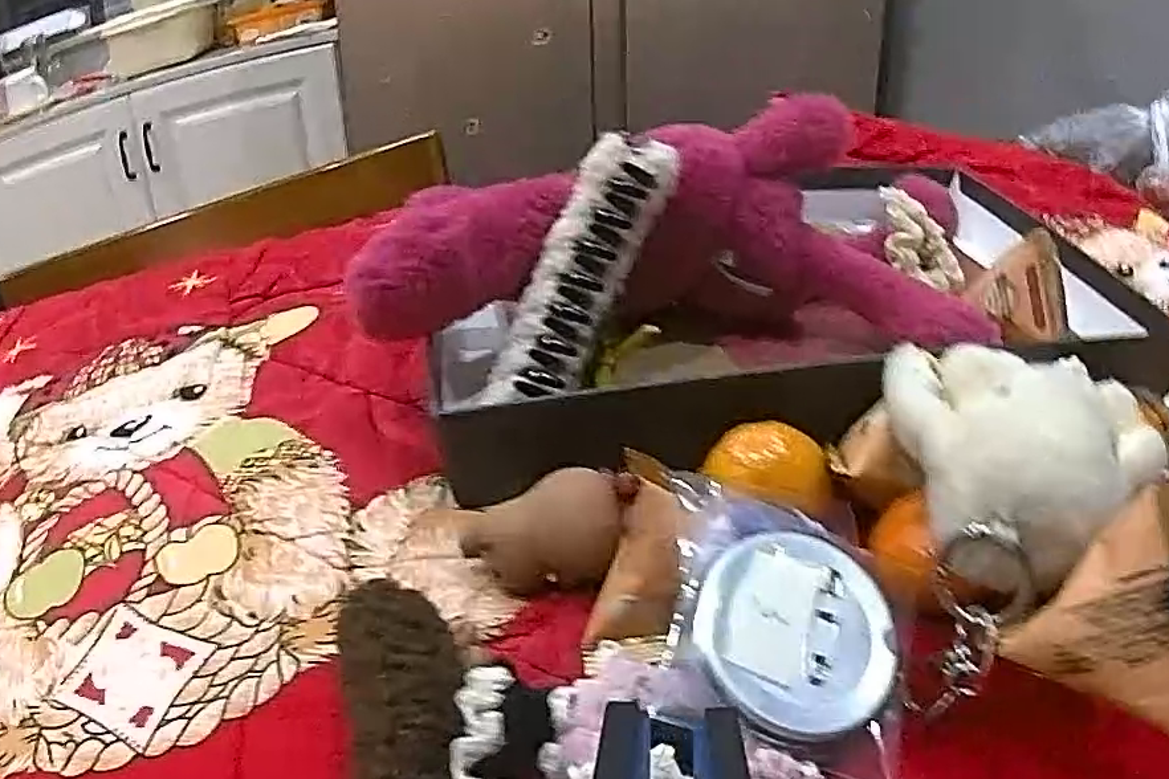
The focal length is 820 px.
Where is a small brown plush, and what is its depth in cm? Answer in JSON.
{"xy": [553, 535], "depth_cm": 22.9}
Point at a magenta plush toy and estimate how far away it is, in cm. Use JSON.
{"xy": [730, 249], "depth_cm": 31.2}
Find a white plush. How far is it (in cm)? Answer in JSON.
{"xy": [1031, 447], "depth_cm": 17.4}
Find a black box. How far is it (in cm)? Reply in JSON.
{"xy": [495, 447], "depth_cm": 25.4}
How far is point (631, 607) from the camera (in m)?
0.214
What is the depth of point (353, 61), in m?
1.023
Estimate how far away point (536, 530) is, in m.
0.230
